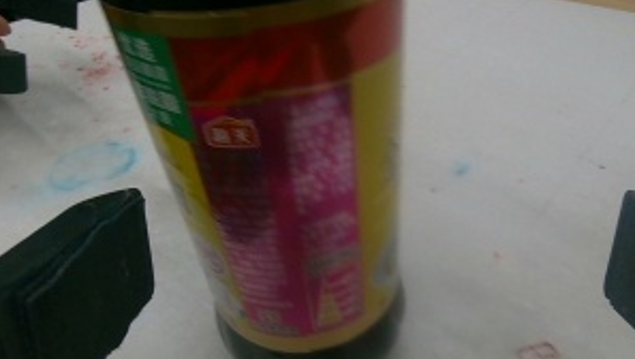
1. Range to the spot at pixel 381,272 (meters)? Use a full sentence.
In camera coordinates, the spot at pixel 381,272 has a depth of 0.126 m.
2. distance from camera to the bottle near 276,148 (meters)? Use a full sentence.
Seen from the camera, the bottle near 276,148 lies at a depth of 0.088 m.
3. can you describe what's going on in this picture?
a dark bottle with a colourful label stands close to the camera on a pale surface marked with faint blue and red stains. dark gripper fingers show at the left and right edges, and the picture is a bit blurry.
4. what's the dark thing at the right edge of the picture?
a gripper finger
5. Which object, the spot at pixel 447,114 or the spot at pixel 539,11, has more distance to the camera? Use a full sentence.
Out of the spot at pixel 447,114 and the spot at pixel 539,11, the one further from the camera is the spot at pixel 539,11.
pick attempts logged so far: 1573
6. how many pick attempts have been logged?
1573 pick attempts have been logged so far.
7. How far away from the viewer does the spot at pixel 548,227 sit (meters)? Tell me briefly.
The depth of the spot at pixel 548,227 is 0.206 m.
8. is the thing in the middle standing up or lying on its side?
it's standing upright.
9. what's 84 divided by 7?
it's 12
